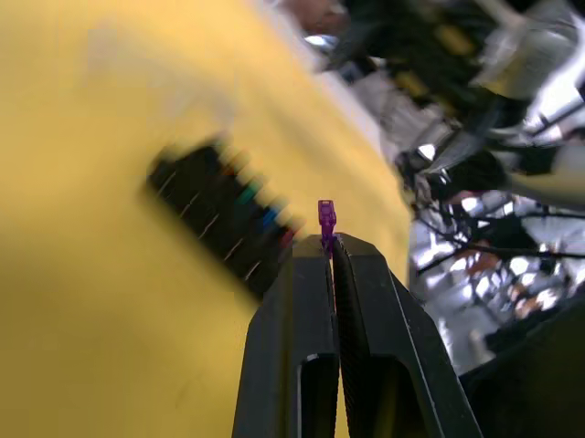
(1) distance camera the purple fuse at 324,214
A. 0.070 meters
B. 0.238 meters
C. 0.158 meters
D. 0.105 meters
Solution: D
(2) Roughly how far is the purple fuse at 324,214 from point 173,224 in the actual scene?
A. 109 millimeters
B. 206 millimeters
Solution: A
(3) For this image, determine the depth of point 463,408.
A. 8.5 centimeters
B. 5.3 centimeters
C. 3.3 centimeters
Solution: B
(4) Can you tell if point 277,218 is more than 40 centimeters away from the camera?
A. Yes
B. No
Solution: B
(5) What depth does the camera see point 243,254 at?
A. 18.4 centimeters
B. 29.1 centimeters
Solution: A
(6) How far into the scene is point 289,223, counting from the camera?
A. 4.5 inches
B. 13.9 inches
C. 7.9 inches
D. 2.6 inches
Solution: C
